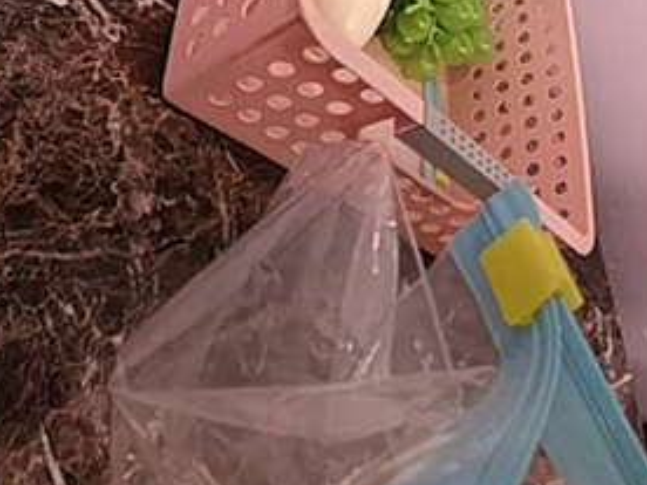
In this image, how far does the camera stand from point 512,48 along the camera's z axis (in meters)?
0.450

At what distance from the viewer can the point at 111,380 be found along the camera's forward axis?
254 mm

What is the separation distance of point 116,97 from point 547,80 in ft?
0.795

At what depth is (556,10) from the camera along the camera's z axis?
0.440 metres

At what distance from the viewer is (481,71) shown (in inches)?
18.11

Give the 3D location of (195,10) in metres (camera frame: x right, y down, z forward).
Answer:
(-0.048, -0.090, 0.300)

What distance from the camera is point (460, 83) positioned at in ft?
1.521

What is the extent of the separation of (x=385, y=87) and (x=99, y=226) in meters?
0.106

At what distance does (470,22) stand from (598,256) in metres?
0.267

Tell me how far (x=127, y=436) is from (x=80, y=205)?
7.9 centimetres

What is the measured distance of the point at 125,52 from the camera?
0.968 ft

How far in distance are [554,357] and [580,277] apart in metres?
0.488

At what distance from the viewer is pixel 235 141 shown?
0.326 metres

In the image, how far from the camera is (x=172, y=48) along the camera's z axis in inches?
11.90

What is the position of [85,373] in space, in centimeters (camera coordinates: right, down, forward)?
(-7.6, 4.1, 24.7)

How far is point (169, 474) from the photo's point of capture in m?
0.242

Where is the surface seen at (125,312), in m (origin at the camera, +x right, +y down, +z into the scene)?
(-0.067, 0.023, 0.266)
